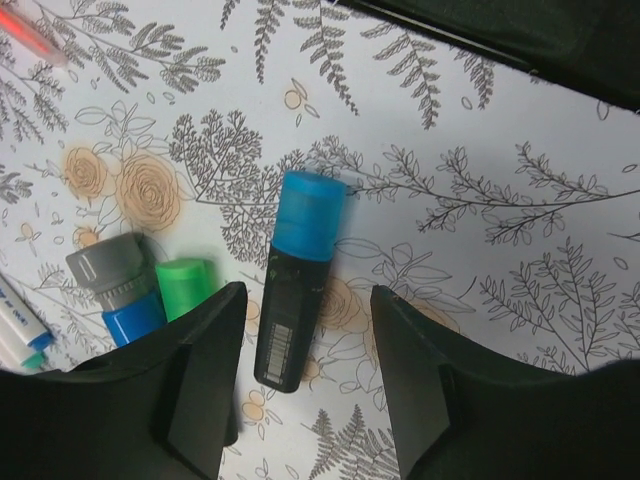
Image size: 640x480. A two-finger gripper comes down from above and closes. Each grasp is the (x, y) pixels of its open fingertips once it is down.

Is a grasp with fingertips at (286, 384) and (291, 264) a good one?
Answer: No

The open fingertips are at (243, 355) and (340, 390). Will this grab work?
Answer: No

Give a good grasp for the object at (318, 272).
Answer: [[250, 272], [349, 305]]

